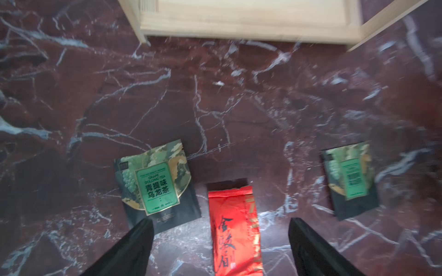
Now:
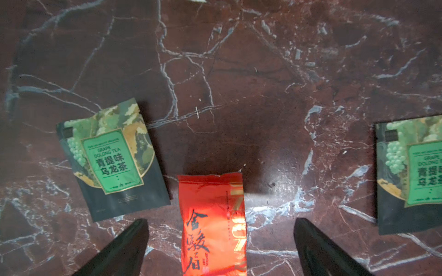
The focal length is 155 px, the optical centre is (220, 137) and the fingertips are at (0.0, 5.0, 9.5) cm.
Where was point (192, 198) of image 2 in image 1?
[220, 208]
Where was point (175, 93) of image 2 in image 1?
[205, 136]
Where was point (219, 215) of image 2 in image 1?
[240, 218]
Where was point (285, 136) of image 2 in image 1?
[274, 161]
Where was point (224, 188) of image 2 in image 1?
[242, 197]
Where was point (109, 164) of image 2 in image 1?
[156, 188]
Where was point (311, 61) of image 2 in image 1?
[283, 117]
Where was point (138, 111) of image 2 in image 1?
[181, 148]
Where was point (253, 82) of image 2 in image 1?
[253, 128]
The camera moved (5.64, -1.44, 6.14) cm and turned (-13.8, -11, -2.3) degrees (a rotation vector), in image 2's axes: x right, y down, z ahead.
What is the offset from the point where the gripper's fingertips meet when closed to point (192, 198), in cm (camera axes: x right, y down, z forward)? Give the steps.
In image 1: (220, 208)
Lens distortion: small
With the camera's turn undone = (220, 208) rotated by (13.8, 11, 2.3) degrees = (247, 168)
Disparity in x = 247 - 192 = 55 px
Pixels from centre = 247 - 220 = 27 px
Depth = (focal length * move right - pixels from centre * move ahead) / disparity = (155 * 5.64 - 27 * 6.14) / 55 = (874.2 - 165.78) / 55 = 708.42 / 55 = 12.9 cm
Right of the camera ≈ -2.4 cm
Down from the camera ≈ 4.8 cm
Offset = (right, down, depth) - fingertips = (-2.4, 4.8, 12.9) - (0.0, 5.0, 9.5) = (-2.4, -0.2, 3.4) cm
Between the fingers? no
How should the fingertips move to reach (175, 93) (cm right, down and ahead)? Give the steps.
In image 1: (205, 136)
Lens distortion: small
With the camera's turn undone = (205, 136) rotated by (13.8, 11, 2.3) degrees = (236, 98)
Disparity in x = 236 - 175 = 61 px
Pixels from centre = 236 - 220 = 16 px
Depth = (focal length * move right - pixels from centre * move ahead) / disparity = (155 * 5.64 - 16 * 6.14) / 61 = (874.2 - 98.24) / 61 = 775.96 / 61 = 12.7 cm
Right of the camera ≈ -3.7 cm
Down from the camera ≈ -3.4 cm
Offset = (right, down, depth) - fingertips = (-3.7, -3.4, 12.7) - (0.0, 5.0, 9.5) = (-3.7, -8.4, 3.2) cm
Between the fingers? no
